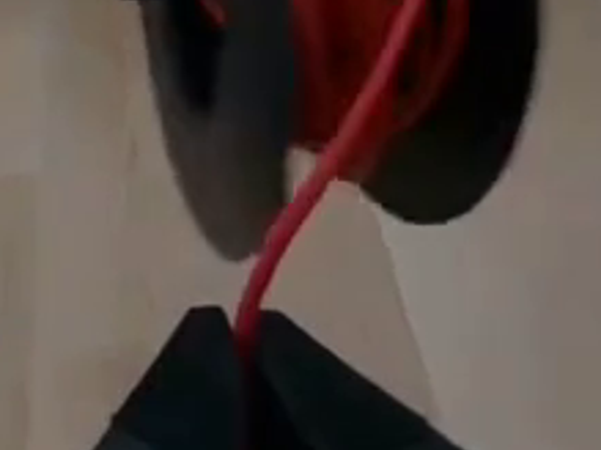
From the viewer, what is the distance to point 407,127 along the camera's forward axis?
126mm

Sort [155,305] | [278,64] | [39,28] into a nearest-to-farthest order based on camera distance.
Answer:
[278,64]
[155,305]
[39,28]

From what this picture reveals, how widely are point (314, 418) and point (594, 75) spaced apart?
335 millimetres

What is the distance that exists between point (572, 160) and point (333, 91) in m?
0.252

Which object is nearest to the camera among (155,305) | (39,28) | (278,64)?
(278,64)

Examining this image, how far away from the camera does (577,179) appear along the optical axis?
13.49 inches

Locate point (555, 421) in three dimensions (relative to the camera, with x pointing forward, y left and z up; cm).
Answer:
(27.7, -7.4, -5.8)

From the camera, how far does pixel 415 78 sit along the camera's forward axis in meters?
0.120

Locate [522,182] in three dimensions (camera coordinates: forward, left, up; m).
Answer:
(0.343, -0.080, 0.016)

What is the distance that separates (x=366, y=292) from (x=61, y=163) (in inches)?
5.69

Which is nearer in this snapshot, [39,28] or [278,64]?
[278,64]

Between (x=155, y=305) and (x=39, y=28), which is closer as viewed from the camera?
(x=155, y=305)

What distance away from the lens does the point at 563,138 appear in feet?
1.175

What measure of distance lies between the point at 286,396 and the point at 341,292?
0.231m

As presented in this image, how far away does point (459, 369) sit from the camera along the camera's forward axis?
0.290m

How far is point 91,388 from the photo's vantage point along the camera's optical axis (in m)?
0.292

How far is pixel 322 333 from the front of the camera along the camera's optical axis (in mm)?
303

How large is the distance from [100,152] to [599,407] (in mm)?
213

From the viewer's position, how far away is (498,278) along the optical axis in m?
0.314

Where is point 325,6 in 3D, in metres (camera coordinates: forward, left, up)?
(0.115, -0.003, 0.028)

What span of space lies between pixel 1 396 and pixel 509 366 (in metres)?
0.166

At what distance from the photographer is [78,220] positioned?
0.345 meters
